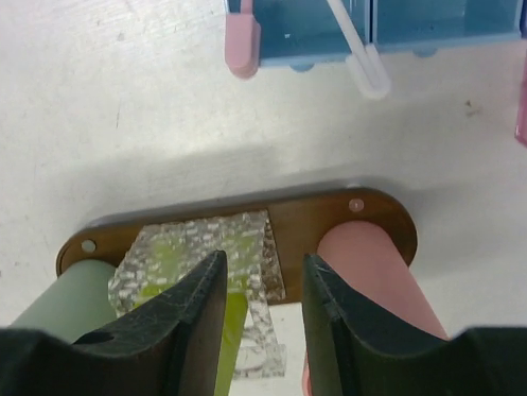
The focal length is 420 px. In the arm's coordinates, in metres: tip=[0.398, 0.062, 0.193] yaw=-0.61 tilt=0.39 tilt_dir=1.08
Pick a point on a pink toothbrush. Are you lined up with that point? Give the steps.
Pink toothbrush: at (243, 30)
Spot straight below the gripper: (277, 117)
Error right in the picture ≈ -0.015 m
Error up in the picture ≈ 0.069 m
Picture right, in the arm's axes = (cos(yaw), sin(yaw)) = (cos(-0.61), sin(-0.61)) = (0.820, -0.573)
Picture up, in the arm's axes = (-sin(yaw), cos(yaw)) = (0.573, 0.820)
Move = error right × picture right + error up × picture up = -0.015 × (0.820, -0.573) + 0.069 × (0.573, 0.820) = (0.027, 0.065) m
New position = tip + move = (0.398, 0.062) + (0.027, 0.065) = (0.425, 0.127) m
Length of the move = √(0.027² + 0.065²) = 0.070 m
Lined up (within 0.02 m)? 0.070 ≥ 0.02, so no
